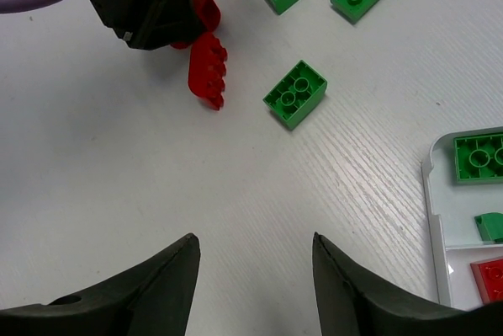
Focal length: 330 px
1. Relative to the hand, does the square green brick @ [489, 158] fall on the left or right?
right
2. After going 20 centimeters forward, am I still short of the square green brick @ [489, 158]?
no
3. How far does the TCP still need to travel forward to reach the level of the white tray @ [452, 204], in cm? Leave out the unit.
8.0
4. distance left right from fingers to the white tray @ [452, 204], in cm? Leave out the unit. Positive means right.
14.8
